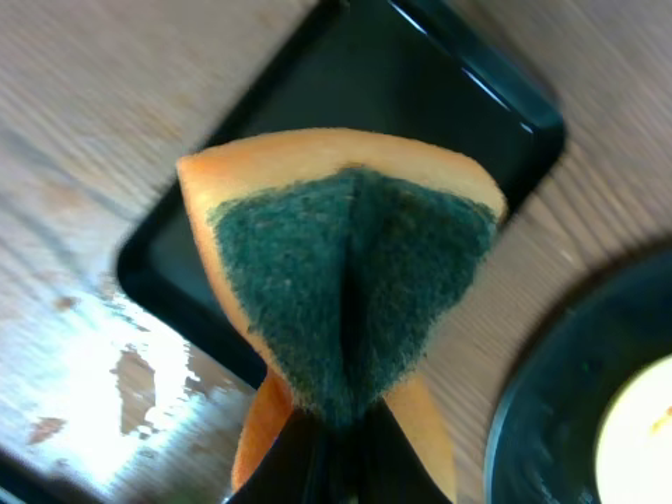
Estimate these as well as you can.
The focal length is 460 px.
Q1. depth from camera for the sponge at (346, 275)
Use metres.
A1. 0.075 m

Q2. How much distance separates the camera from the spot at (345, 464)? Use metres.
A2. 0.077 m

Q3. Where along the depth axis is the spot at (136, 476), counting from the camera? Use metres.
A3. 0.345 m

Q4. How much distance separates the camera from the spot at (247, 252)? Use metres.
A4. 0.067 m

Q5. how much deeper in the frame is the spot at (98, 471) than the spot at (235, 203)
Use metres.
A5. 0.276 m

Q6. What is the distance between the camera and the spot at (69, 60)? Use metres.
A6. 0.304 m

